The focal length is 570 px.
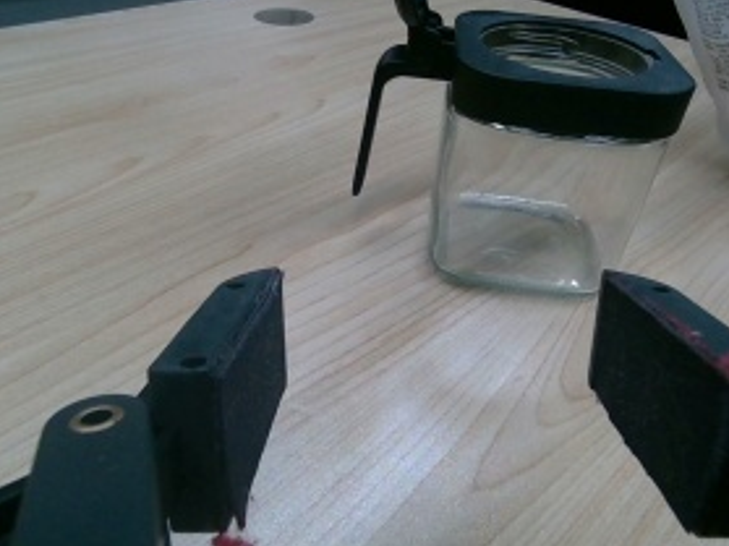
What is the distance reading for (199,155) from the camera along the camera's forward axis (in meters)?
0.28

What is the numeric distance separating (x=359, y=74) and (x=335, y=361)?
0.836 ft

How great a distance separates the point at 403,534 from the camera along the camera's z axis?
139mm

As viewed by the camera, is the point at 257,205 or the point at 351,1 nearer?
the point at 257,205

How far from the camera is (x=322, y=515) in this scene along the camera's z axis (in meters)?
0.14

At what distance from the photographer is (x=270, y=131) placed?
0.31m

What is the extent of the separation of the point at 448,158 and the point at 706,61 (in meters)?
0.16

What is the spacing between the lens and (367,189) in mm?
266

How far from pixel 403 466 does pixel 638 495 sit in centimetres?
6.4

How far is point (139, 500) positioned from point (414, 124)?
295 millimetres

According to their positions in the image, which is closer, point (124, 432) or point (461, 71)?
point (124, 432)

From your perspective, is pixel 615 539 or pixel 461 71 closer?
pixel 615 539

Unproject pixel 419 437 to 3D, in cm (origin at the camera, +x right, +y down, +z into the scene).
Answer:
(1.6, 4.7, 16.2)

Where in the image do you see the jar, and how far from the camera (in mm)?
[542,163], 178 mm

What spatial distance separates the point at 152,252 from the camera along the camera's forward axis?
222mm

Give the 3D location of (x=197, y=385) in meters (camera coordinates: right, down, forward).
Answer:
(-0.020, 0.014, 0.070)

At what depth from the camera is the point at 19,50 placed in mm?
379

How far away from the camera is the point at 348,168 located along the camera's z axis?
0.28m
